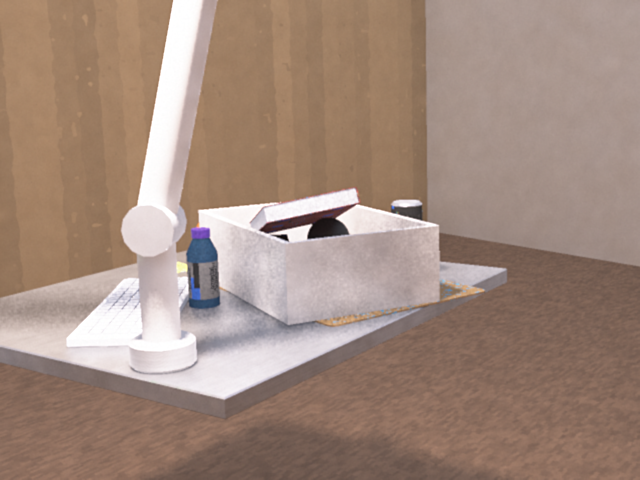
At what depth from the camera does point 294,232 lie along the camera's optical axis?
1.751m

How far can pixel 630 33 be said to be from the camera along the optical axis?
4.716m

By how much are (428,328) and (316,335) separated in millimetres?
2580

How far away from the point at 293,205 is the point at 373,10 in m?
4.322

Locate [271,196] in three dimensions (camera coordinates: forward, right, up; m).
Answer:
(5.284, -0.274, 0.245)

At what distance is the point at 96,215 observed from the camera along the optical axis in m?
4.649

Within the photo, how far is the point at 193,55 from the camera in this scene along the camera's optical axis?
1107 mm

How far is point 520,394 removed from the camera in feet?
10.008

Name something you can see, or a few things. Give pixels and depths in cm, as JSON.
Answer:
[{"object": "book", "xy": [304, 211], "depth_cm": 146.7}]

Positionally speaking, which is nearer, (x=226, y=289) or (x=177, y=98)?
(x=177, y=98)

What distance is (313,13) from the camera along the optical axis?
5303mm

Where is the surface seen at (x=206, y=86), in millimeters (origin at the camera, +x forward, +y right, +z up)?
(4938, -598, 809)

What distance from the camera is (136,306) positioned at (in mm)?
1443

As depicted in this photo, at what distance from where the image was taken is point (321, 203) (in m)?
1.473

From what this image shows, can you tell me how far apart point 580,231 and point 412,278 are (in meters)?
3.902

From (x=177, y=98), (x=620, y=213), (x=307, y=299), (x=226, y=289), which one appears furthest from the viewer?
(x=620, y=213)

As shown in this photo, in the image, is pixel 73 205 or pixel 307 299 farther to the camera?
pixel 73 205

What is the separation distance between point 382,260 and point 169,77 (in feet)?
1.517
